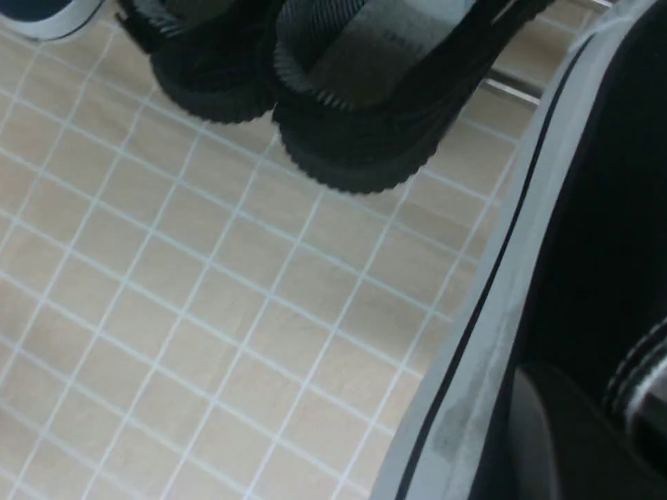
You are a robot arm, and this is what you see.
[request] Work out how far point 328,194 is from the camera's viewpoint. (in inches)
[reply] 16.7 inches.
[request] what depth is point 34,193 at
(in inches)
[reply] 18.3 inches.
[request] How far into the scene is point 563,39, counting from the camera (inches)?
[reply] 16.0 inches.
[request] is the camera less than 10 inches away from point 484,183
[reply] No.
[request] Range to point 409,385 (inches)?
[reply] 15.7 inches.
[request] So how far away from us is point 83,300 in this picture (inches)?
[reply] 17.5 inches.
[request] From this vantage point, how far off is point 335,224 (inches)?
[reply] 16.6 inches.
